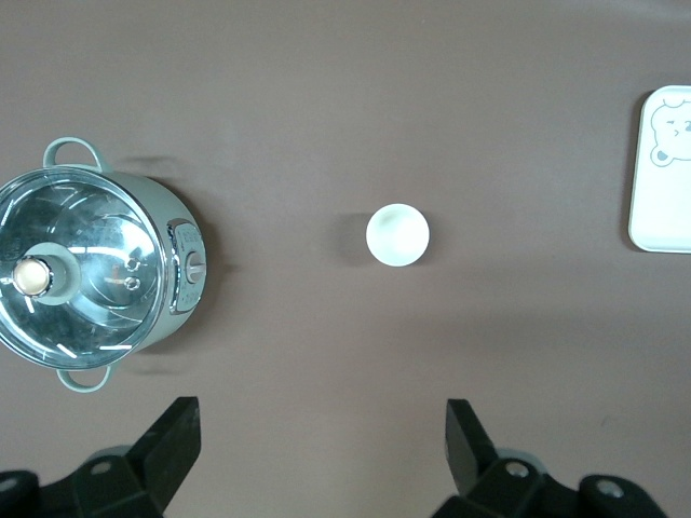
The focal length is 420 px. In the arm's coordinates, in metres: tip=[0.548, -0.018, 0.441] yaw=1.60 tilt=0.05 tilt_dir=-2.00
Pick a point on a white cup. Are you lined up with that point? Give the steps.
White cup: pixel (396, 229)
Going straight down, the gripper lands at: (357, 286)
Error right in the picture ≈ 0.054 m
Error up in the picture ≈ 0.081 m
Picture right, in the arm's axes = (cos(yaw), sin(yaw)) = (cos(1.60), sin(1.60)) = (-0.029, 1.000)
Picture up, in the arm's axes = (-sin(yaw), cos(yaw)) = (-1.000, -0.029)
Move = error right × picture right + error up × picture up = 0.054 × (-0.029, 1.000) + 0.081 × (-1.000, -0.029) = (-0.083, 0.052) m
New position = tip + move = (0.548, -0.018) + (-0.083, 0.052) = (0.465, 0.034) m
Length of the move = √((-0.083)² + 0.052²) = 0.098 m
Lined up (within 0.02 m)? 0.098 ≥ 0.02, so no
